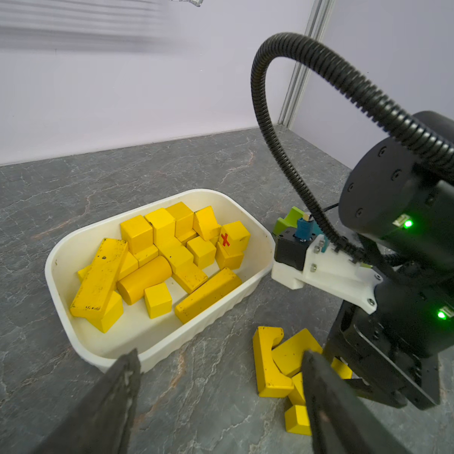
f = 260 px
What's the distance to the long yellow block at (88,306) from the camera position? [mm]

250 mm

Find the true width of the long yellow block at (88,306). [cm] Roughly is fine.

3 cm

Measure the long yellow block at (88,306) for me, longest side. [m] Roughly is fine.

0.09 m

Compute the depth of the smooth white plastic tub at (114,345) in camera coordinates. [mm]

272 mm

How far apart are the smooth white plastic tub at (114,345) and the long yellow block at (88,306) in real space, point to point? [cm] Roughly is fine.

5 cm

